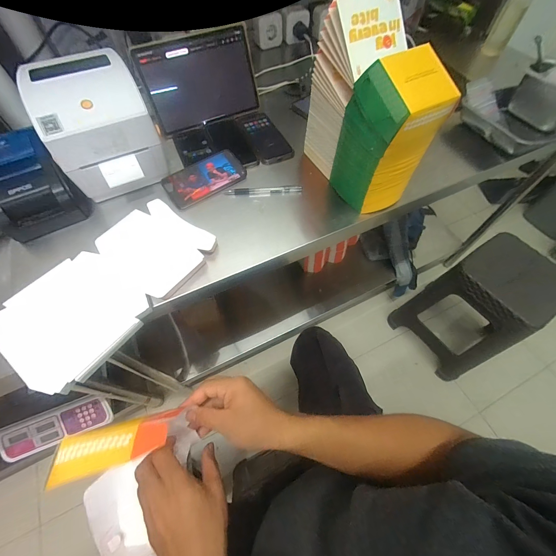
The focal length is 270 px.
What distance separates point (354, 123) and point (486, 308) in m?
0.754

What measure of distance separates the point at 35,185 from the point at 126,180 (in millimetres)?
140

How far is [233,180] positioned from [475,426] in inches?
52.35

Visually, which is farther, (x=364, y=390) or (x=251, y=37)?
(x=251, y=37)

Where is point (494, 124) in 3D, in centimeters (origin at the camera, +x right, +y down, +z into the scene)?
(48.2, -34.1, 60.8)

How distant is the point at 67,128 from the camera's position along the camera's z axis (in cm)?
43.1

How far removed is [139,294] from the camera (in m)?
0.433

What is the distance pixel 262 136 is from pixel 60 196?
42.6 centimetres

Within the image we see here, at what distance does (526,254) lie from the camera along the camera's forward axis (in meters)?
0.838

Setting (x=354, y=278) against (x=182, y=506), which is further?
(x=354, y=278)

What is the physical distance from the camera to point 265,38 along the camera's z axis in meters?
0.842

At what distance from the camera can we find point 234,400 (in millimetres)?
345

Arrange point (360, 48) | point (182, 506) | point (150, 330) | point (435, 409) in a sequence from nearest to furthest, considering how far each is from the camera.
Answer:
point (182, 506), point (360, 48), point (150, 330), point (435, 409)

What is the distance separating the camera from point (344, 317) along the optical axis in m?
1.327

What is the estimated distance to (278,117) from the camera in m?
0.713

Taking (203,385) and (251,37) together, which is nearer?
(203,385)

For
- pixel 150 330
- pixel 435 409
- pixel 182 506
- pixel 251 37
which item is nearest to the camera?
pixel 182 506

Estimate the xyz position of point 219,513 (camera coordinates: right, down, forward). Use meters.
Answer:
(-0.068, 0.276, 0.319)

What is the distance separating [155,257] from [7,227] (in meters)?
0.264

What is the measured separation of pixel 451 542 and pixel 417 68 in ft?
1.594

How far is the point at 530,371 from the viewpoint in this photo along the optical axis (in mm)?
1122

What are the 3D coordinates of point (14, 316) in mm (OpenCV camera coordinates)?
(-394, 57, 408)

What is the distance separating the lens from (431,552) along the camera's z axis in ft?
0.570
